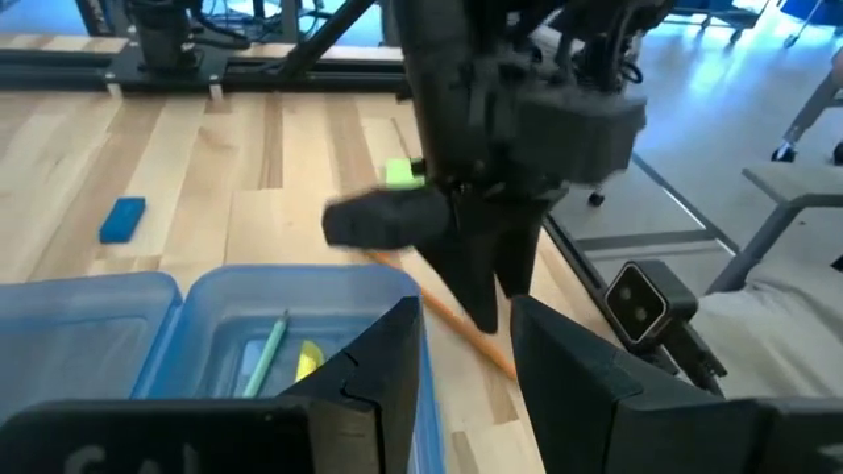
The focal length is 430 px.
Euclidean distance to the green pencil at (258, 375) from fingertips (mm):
191
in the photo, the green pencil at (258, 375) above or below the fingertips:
below
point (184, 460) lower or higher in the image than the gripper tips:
lower
